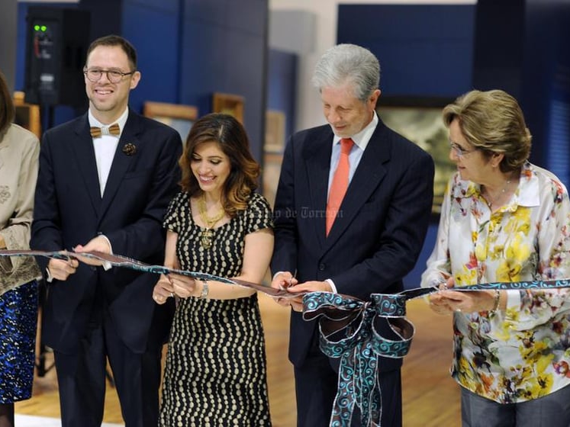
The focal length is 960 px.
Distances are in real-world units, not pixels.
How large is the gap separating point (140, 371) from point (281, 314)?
684 centimetres

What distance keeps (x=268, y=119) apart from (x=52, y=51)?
626 cm

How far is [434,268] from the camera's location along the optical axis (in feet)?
10.4

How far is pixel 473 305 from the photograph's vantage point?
2.92 m

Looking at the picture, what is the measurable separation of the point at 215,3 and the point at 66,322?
7.92 metres

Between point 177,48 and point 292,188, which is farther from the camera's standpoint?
point 177,48

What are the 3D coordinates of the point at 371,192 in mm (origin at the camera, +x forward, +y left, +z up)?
(3260, -294, 72)

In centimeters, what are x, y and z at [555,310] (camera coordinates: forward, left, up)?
(295, -83, -30)

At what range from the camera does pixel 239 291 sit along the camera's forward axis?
341 centimetres

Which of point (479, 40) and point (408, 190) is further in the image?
point (479, 40)

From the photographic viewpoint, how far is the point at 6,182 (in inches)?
147

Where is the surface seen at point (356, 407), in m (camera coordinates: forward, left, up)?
(3.21, -0.24, -0.65)

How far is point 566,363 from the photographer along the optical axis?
2977 mm

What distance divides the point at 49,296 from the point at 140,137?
0.71 m

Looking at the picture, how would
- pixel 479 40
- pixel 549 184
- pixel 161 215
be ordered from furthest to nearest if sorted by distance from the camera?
pixel 479 40
pixel 161 215
pixel 549 184

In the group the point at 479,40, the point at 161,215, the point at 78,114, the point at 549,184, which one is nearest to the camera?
the point at 549,184

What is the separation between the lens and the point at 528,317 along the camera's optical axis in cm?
295

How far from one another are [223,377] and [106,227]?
712mm

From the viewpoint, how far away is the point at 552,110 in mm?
9145

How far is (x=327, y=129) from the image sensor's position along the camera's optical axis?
344cm

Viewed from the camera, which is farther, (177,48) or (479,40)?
(177,48)

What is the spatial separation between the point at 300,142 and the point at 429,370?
4.73 meters

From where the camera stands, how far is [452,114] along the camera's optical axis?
301 centimetres
